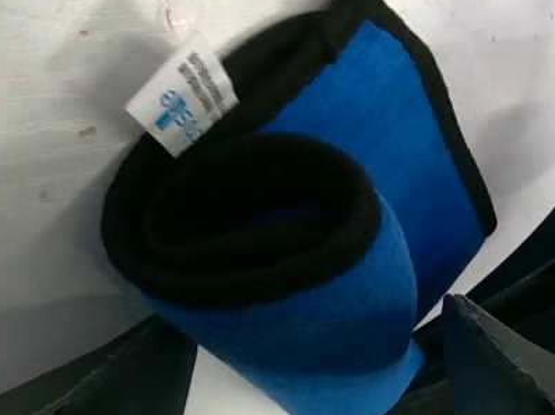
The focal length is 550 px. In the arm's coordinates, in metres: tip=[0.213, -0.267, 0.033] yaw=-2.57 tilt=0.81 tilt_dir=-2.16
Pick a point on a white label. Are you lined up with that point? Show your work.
White label: at (182, 101)
Spot straight below the gripper: (321, 304)
Error right in the picture ≈ -0.018 m
Error up in the picture ≈ 0.055 m
Picture right, in the arm's axes = (cos(yaw), sin(yaw)) = (cos(-2.57), sin(-2.57)) = (-0.841, -0.541)
Picture up, in the arm's axes = (-sin(yaw), cos(yaw)) = (0.541, -0.841)
Move = error right · picture right + error up · picture up = -0.018 · (-0.841, -0.541) + 0.055 · (0.541, -0.841) = (0.045, -0.037) m
New position = tip + move = (0.213, -0.267) + (0.045, -0.037) = (0.258, -0.304) m
Distance to move = √(0.045² + (-0.037)²) = 0.058 m
Lined up (within 0.02 m)? 0.058 ≥ 0.02, so no
